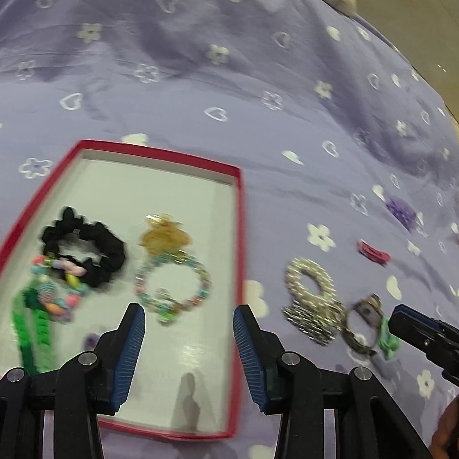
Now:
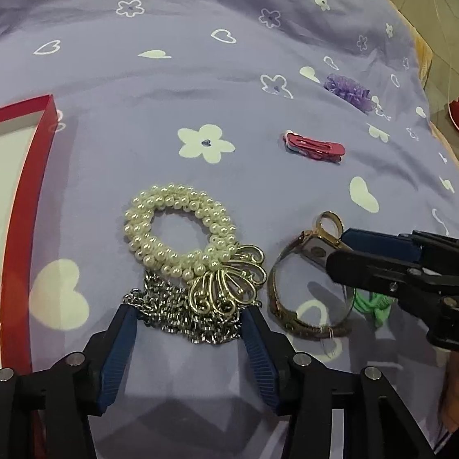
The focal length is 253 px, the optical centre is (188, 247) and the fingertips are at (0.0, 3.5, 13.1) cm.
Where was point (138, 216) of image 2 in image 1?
[295, 271]
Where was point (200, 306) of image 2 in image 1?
[318, 322]
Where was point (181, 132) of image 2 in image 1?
[309, 226]
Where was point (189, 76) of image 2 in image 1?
[313, 184]
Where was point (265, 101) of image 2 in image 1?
[352, 214]
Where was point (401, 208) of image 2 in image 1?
[415, 301]
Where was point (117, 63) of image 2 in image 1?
[269, 155]
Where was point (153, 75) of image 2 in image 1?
[293, 176]
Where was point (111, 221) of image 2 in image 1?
[278, 268]
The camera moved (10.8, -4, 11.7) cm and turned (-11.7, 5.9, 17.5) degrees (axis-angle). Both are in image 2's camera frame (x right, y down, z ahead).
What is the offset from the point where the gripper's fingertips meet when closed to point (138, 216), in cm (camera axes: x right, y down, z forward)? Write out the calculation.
Match in image 1: (295, 271)
Lens distortion: too large to triangulate
Depth by eye ≈ 13.7 cm
Right of the camera = (x - centre x) × depth / focal length = (138 - 188) × 13.7 / 253 = -2.7 cm
Down from the camera = (y - centre y) × depth / focal length = (216 - 247) × 13.7 / 253 = -1.7 cm
From the fingertips = (right, down, depth) - fingertips = (-2.7, -1.7, 13.7) - (0.0, 3.5, 13.1) = (-2.7, -5.2, 0.6) cm
Is that point where the fingertips would close? no
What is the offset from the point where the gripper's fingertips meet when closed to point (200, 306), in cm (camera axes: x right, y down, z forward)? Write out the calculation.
Match in image 1: (318, 322)
Lens distortion: too large to triangulate
Depth by eye ≈ 12.1 cm
Right of the camera = (x - centre x) × depth / focal length = (200 - 188) × 12.1 / 253 = 0.6 cm
Down from the camera = (y - centre y) × depth / focal length = (306 - 247) × 12.1 / 253 = 2.8 cm
From the fingertips = (right, down, depth) - fingertips = (0.6, 2.8, 12.1) - (0.0, 3.5, 13.1) = (0.6, -0.7, -1.0) cm
Is that point where the fingertips would close? yes
